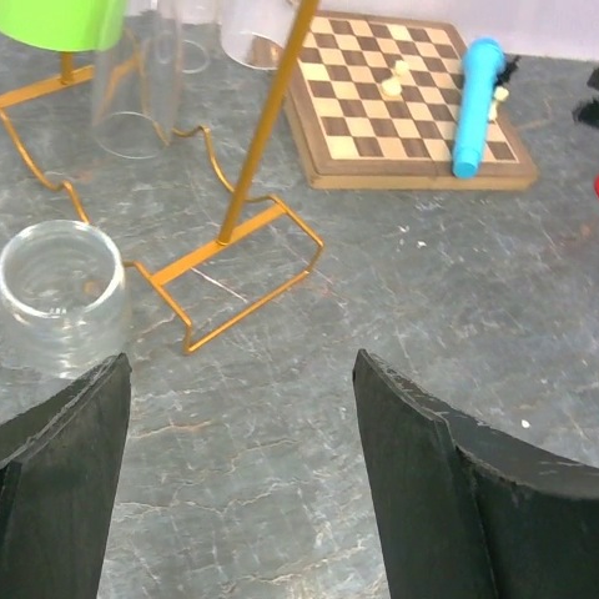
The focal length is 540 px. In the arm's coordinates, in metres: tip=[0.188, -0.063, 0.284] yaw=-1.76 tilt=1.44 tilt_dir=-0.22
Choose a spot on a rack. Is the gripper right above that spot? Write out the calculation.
Rack: pixel (268, 125)
Spot straight below the gripper: (167, 532)
Gap right in the image ≈ 0.037 m
Gap up in the image ≈ 0.227 m
Image right, in the arm's axes = (cos(yaw), sin(yaw)) = (cos(-1.76), sin(-1.76)) = (-0.188, -0.982)
Image up, in the arm's axes = (-sin(yaw), cos(yaw)) = (0.982, -0.188)
Move = gap right · image right + gap up · image up = 0.037 · (-0.188, -0.982) + 0.227 · (0.982, -0.188) = (0.216, -0.079) m
Target = tip + move = (0.188, -0.063) + (0.216, -0.079) = (0.404, -0.142) m
Distance to move = √(0.216² + (-0.079)²) = 0.230 m
Lined up (within 0.02 m)? 0.230 ≥ 0.02, so no
